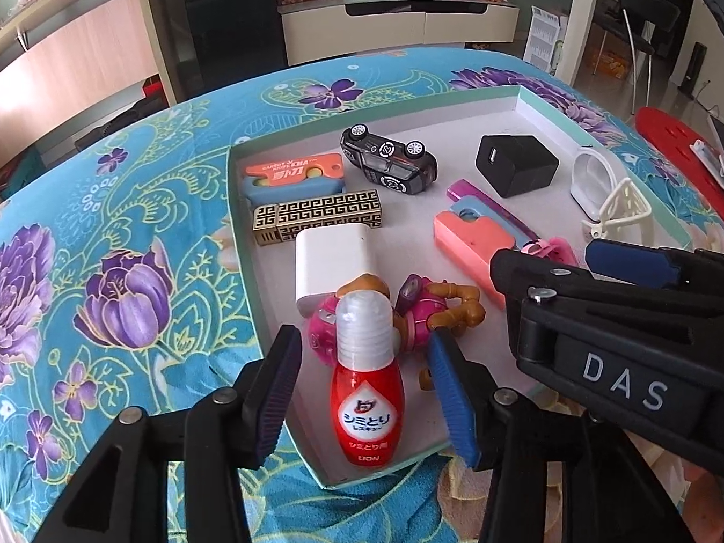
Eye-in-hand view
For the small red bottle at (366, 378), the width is 0.9 inches.
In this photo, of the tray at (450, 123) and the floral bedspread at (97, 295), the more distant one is the tray.
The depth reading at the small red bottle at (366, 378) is 4.0 inches.
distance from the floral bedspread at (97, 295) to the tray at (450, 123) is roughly 12.8 inches
